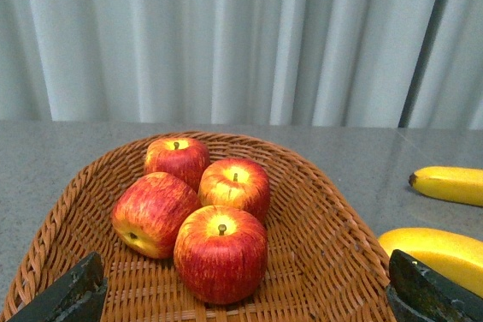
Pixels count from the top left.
Q: What translation of the gripper, in its own frame, lands the fingertips on the apples at (220, 252)? Tell me briefly.
A: 0.2 cm left, 8.5 cm down and 9.4 cm forward, gripper frame.
